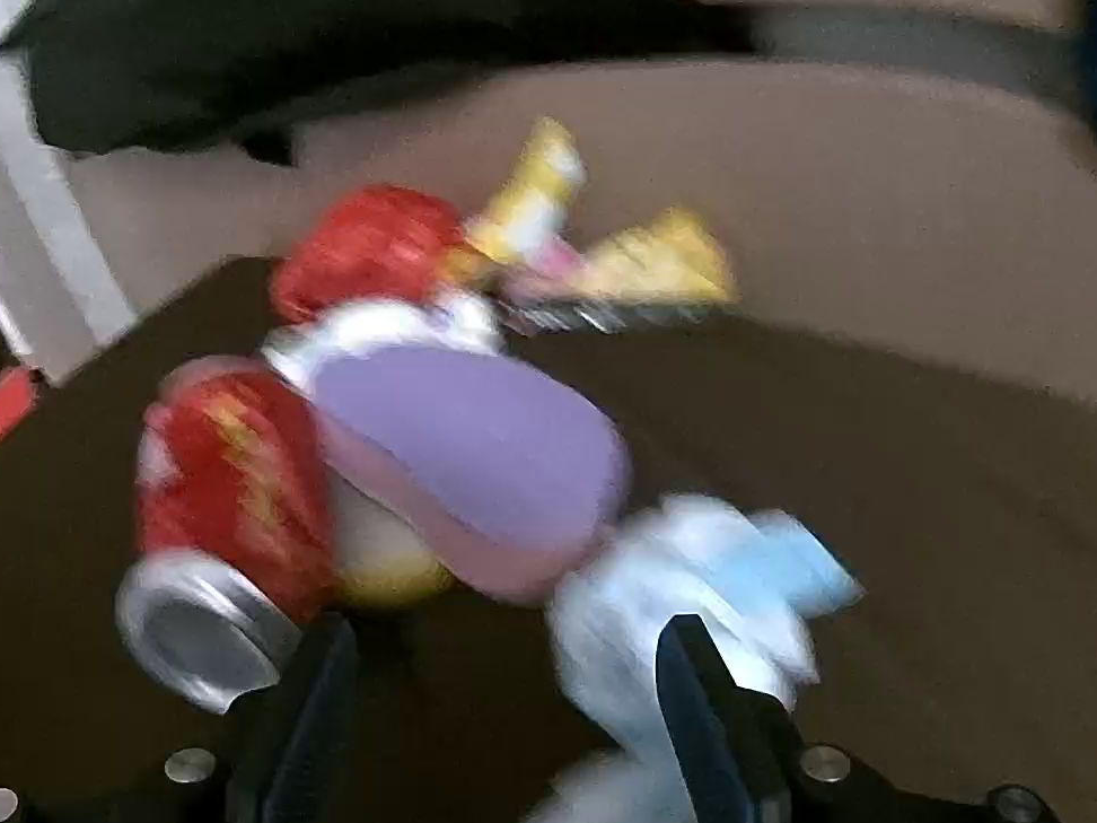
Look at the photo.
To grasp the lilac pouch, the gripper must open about 2.7 in.
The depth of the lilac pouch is 8.3 in.
